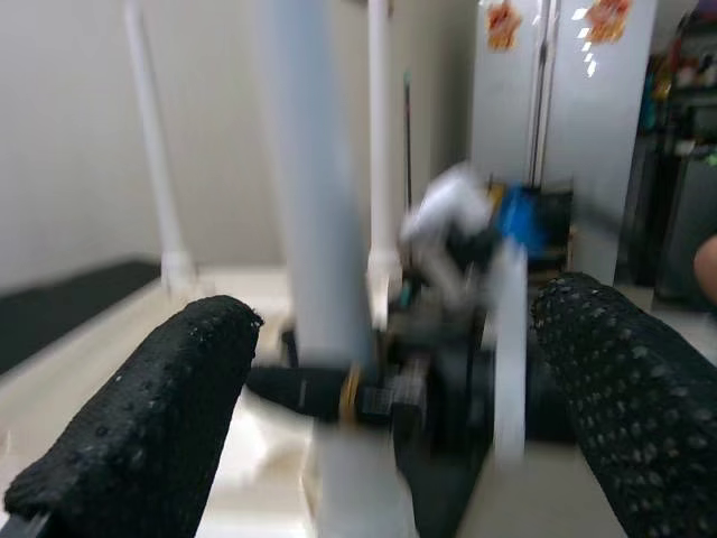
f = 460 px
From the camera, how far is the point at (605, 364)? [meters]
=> 0.076 meters
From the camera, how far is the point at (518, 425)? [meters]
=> 0.172 meters
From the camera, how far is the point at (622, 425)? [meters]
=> 0.071 meters
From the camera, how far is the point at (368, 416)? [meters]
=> 0.195 meters
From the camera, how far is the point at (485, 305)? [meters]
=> 0.181 meters
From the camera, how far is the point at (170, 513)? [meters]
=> 0.062 meters
